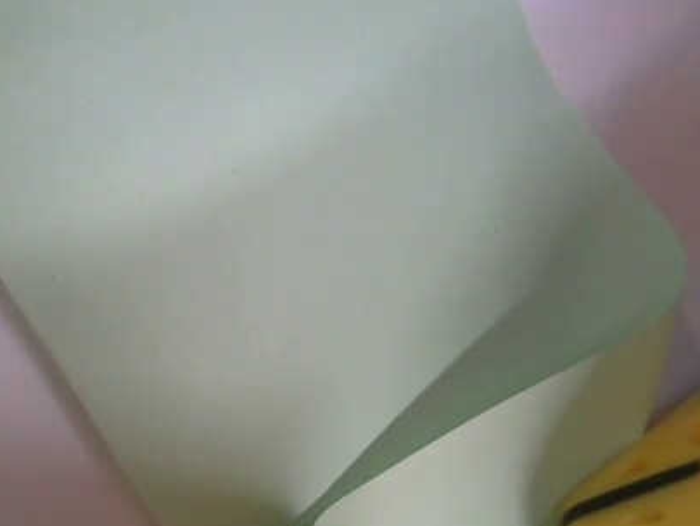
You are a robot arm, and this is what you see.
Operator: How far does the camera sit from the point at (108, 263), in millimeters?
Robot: 86mm
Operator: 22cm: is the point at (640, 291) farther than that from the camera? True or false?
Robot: false
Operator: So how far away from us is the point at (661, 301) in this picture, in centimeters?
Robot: 13.2cm
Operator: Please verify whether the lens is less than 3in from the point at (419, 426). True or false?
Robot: false
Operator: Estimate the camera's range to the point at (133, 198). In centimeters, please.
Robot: 8.9cm
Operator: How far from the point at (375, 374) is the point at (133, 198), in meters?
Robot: 0.043m
